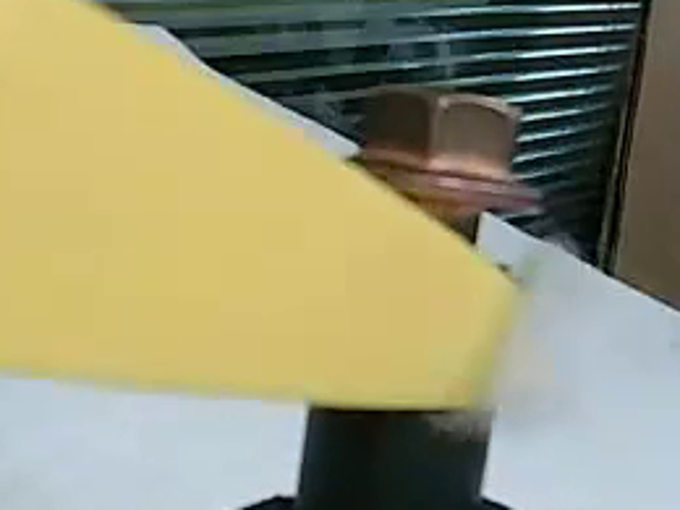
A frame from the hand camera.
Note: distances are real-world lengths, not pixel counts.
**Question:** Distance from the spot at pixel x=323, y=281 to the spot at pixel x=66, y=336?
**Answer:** About 2.4 cm, straight-line.

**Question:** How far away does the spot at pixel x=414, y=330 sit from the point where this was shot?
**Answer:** I'd say 10.4 cm.

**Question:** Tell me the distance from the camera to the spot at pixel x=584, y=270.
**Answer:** The camera is 54.3 cm from the spot at pixel x=584, y=270.

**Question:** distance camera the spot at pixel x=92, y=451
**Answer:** 35.3 cm, roughly.

